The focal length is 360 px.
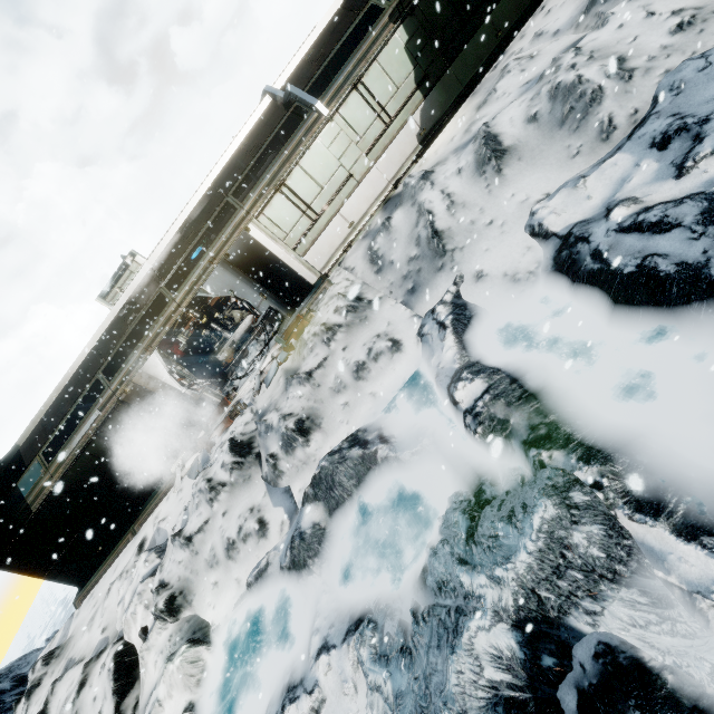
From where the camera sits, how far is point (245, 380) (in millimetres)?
11656

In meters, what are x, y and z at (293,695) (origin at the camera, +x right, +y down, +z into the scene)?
(-0.89, 4.78, 5.04)

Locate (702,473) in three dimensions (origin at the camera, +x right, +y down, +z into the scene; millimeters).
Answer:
(3260, 1101, 3371)

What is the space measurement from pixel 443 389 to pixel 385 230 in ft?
17.8

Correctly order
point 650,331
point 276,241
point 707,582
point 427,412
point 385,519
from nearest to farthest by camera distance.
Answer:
point 707,582 < point 650,331 < point 385,519 < point 427,412 < point 276,241

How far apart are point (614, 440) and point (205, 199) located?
13.3 m

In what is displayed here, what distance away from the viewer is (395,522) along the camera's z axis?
5867mm

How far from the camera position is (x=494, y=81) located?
10328mm

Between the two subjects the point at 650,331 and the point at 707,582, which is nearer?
the point at 707,582

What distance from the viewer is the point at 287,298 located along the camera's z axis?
11.9m

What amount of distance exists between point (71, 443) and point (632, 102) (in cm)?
1696

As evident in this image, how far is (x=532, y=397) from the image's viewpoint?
4.84 meters

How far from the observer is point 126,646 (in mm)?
8328

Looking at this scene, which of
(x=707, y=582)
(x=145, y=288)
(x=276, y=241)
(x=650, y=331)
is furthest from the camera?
(x=145, y=288)

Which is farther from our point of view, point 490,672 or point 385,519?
point 385,519

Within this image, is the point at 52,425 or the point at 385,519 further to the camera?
the point at 52,425

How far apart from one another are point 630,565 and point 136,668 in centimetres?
1023

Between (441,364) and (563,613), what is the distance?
401cm

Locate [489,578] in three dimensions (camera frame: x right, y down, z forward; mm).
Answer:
(1360, 2279, 3674)

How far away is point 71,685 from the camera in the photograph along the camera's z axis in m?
9.05

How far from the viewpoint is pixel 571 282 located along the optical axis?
17.9 ft

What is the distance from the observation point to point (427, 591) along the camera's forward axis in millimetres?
4480

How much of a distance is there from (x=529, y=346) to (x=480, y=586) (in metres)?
3.56
